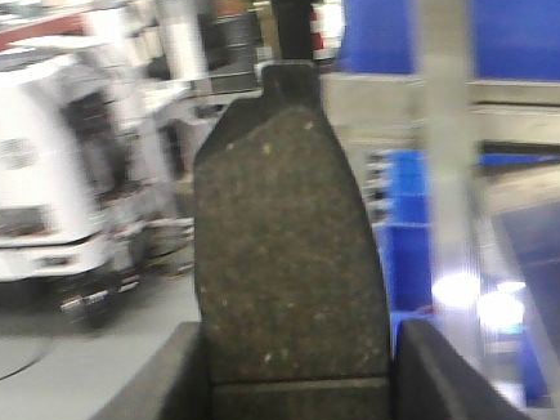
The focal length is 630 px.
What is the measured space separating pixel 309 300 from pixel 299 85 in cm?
3.9

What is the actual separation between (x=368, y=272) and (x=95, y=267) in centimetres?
197.9

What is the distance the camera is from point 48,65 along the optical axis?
73.68 inches

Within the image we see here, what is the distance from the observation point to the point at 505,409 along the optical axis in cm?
8.6

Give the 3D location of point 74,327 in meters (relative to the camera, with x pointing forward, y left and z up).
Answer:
(2.122, 0.673, -0.386)

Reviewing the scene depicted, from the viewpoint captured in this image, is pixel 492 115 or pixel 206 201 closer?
pixel 206 201

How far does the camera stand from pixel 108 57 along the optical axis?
2.140m

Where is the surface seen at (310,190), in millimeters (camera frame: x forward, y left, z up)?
(113, -6, 4)

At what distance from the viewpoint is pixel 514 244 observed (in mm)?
616

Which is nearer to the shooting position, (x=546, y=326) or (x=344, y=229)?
(x=344, y=229)

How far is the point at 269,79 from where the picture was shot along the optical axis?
0.118 m

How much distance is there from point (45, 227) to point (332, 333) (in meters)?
1.963

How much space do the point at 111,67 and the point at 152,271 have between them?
742 mm

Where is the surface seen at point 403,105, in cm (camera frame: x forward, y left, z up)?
(84.3, -16.6, 14.1)

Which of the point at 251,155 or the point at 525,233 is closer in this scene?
the point at 251,155

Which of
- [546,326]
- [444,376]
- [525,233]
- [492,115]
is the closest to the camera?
[444,376]

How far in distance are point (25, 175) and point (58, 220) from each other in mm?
160

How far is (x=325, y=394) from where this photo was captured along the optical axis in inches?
4.29

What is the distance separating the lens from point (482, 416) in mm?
83

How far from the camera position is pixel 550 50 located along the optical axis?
87.9 cm

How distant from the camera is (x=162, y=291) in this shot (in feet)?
7.384

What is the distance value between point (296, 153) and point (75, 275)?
6.665ft

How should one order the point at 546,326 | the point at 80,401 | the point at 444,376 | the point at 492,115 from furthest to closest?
the point at 80,401
the point at 492,115
the point at 546,326
the point at 444,376
